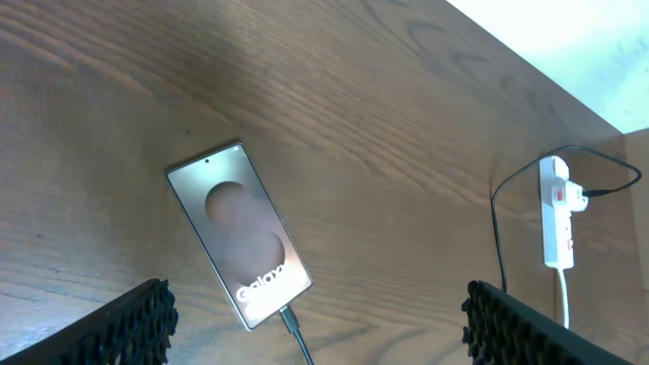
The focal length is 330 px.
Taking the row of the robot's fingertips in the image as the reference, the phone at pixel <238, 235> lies above it.
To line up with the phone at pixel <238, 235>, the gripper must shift left.
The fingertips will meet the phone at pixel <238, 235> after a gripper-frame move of 8.2 centimetres left, 10.7 centimetres down and 18.4 centimetres forward.
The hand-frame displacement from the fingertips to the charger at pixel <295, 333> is 3.1 centimetres left, 20.3 centimetres down and 15.5 centimetres forward.
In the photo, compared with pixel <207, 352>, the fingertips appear higher.
